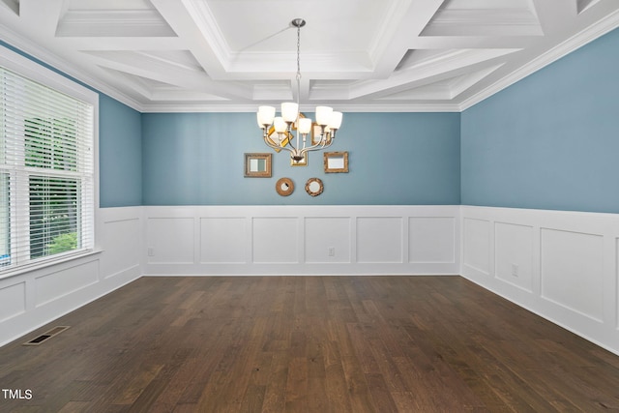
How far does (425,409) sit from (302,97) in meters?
3.85

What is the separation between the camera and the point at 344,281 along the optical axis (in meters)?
4.77

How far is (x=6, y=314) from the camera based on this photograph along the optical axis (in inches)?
110

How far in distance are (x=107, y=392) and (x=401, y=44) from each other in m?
3.39

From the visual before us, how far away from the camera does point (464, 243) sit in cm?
503

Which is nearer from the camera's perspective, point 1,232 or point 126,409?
point 126,409

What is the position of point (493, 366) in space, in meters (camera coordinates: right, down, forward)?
(1.27, 1.10, 2.41)

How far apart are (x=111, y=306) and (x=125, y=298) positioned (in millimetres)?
279

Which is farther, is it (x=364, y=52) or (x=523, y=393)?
(x=364, y=52)

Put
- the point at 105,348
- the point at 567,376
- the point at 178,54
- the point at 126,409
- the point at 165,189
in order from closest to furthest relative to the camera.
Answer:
the point at 126,409
the point at 567,376
the point at 105,348
the point at 178,54
the point at 165,189

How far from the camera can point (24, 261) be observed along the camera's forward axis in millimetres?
3029

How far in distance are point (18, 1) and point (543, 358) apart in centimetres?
460

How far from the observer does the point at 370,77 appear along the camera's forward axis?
12.9 feet

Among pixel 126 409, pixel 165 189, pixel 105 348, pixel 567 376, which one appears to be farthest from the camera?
pixel 165 189

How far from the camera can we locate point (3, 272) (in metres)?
2.77

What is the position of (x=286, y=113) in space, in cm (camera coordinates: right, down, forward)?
(-18, -74, 277)

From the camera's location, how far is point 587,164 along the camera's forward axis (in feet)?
9.51

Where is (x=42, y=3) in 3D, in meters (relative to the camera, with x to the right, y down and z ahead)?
(-1.85, -1.41, 2.41)

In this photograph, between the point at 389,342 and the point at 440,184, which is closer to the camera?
the point at 389,342

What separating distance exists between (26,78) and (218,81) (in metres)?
1.89

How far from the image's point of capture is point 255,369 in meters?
2.37

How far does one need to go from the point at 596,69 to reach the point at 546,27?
525 mm

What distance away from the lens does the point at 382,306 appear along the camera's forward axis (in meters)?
3.73
